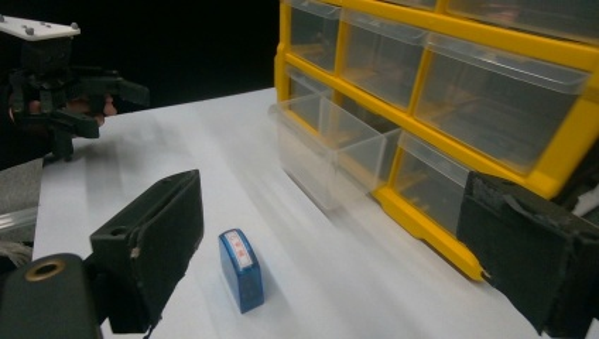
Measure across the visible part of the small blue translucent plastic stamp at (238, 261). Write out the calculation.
True size ≈ 7.0 cm
Edges: (225, 231), (257, 305)
Size in pixels = √((257 - 225)² + (305 - 231)²) = 81 px
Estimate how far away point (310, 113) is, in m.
0.39
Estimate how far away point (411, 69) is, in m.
0.30
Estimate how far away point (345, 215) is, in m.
0.36
